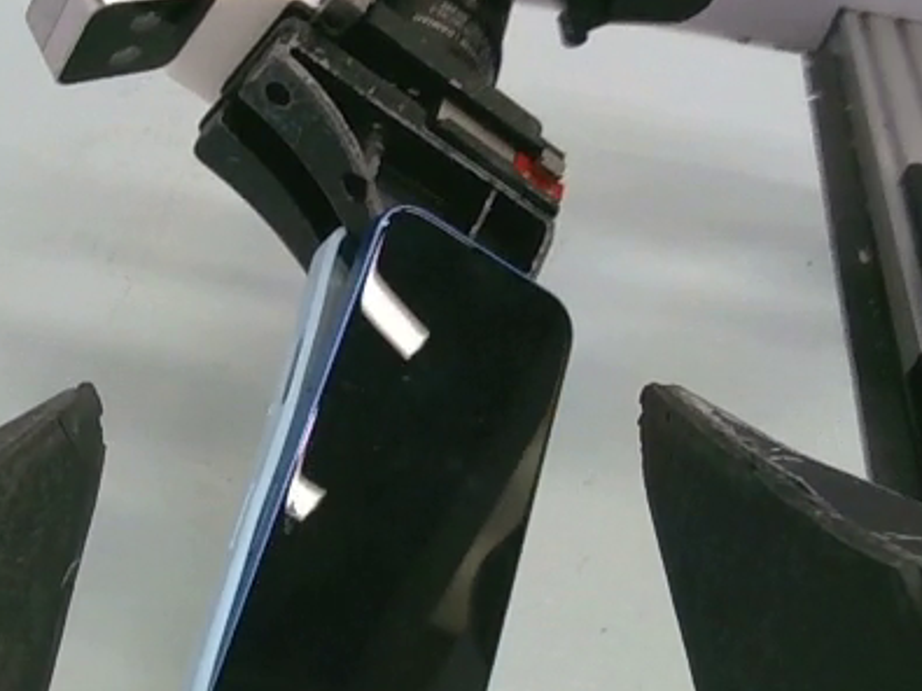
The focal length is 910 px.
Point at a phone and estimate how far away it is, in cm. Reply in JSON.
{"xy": [351, 647], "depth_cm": 20.4}
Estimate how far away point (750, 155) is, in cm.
62.4
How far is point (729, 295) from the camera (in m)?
0.528
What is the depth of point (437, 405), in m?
0.234
